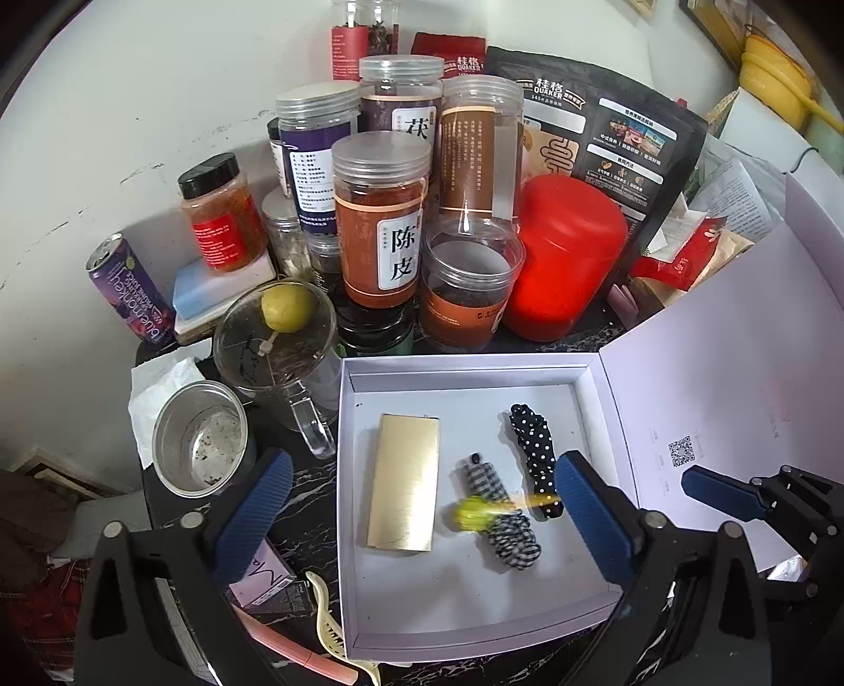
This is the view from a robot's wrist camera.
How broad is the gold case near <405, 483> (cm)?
4.4 centimetres.

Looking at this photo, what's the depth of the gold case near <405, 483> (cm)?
21.1 centimetres.

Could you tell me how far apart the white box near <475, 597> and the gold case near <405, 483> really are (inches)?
4.5 inches.

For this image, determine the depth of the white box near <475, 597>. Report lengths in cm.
19.9 centimetres.

